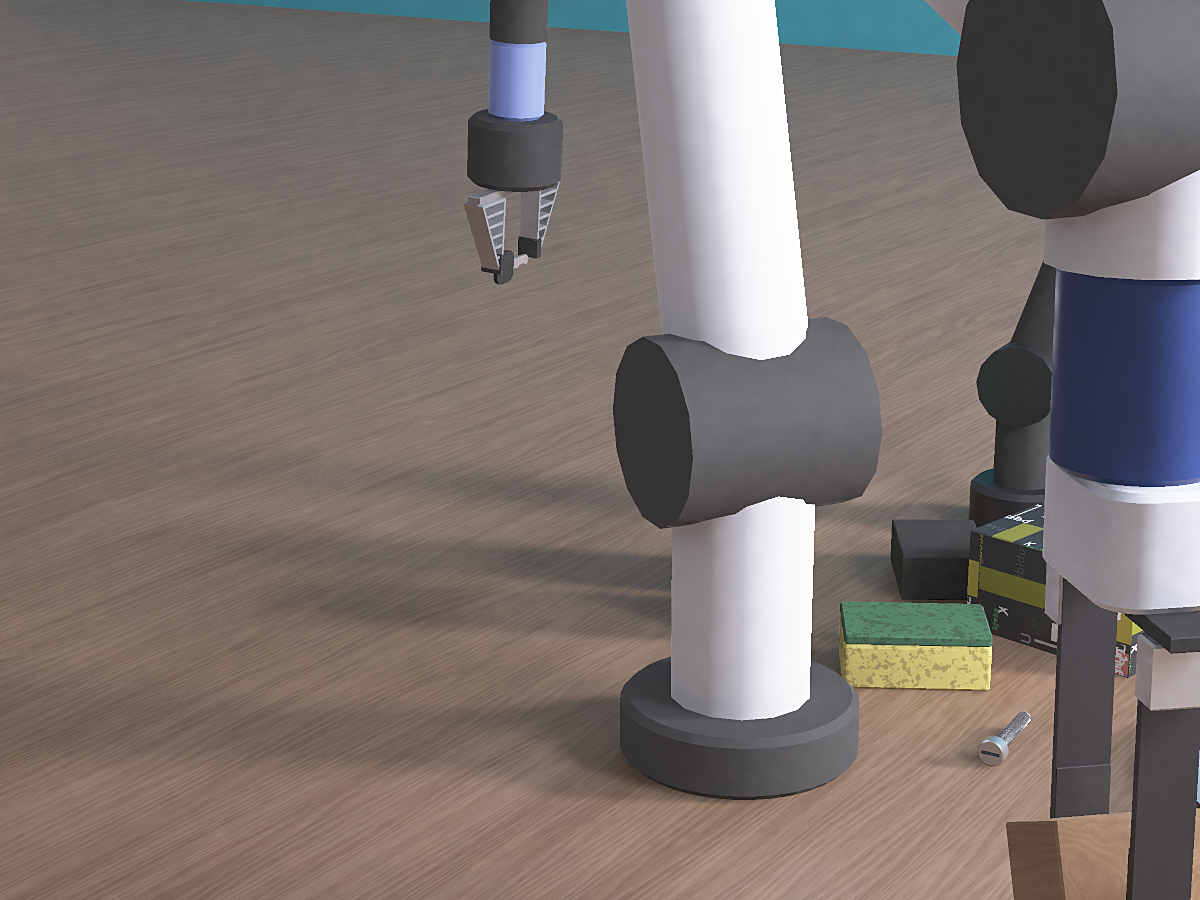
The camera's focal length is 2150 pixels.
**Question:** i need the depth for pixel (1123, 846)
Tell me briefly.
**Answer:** Estimated at 0.83 metres.

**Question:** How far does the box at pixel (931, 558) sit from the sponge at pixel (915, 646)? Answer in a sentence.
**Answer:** The distance is about 0.15 metres.

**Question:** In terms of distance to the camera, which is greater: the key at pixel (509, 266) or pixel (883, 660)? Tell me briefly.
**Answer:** Farther: the key at pixel (509, 266)

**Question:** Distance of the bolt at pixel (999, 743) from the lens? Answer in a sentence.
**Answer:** I'd say 1.15 metres.

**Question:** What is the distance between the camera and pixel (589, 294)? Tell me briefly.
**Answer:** 2.24 metres or so.

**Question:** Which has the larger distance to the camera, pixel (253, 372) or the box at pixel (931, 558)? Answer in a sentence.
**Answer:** Pixel (253, 372) is farther.

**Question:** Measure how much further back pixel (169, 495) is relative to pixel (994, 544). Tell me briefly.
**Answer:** Just about 0.28 metres.

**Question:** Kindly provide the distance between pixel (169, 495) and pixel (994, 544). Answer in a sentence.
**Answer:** I'd say 0.63 metres.

